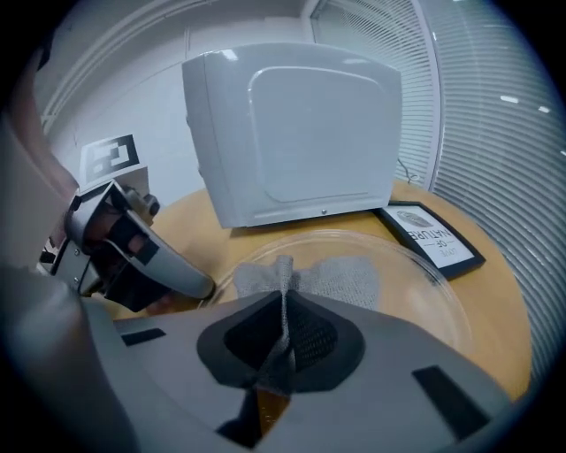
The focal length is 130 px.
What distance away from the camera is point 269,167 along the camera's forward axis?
15.7cm

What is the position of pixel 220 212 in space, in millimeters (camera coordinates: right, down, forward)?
(-91, -18, 180)

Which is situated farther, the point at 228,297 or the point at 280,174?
the point at 280,174

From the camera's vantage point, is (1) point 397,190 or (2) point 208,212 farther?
(1) point 397,190

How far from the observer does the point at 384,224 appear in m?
0.196

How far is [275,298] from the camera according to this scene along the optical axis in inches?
3.57

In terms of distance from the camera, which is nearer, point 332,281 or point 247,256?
point 332,281

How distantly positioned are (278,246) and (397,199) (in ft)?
1.077

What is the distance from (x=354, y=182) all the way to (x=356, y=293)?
151 millimetres

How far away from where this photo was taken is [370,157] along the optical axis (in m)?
0.162

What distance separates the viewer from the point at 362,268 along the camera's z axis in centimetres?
12.3

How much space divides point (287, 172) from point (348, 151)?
3.47 inches

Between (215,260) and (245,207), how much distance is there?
0.084m

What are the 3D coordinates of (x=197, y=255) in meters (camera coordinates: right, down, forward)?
(-0.130, 0.045, 0.178)

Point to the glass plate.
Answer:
(432, 287)

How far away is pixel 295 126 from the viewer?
133 millimetres

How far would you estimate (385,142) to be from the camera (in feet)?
0.488

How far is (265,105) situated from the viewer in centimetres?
11.6
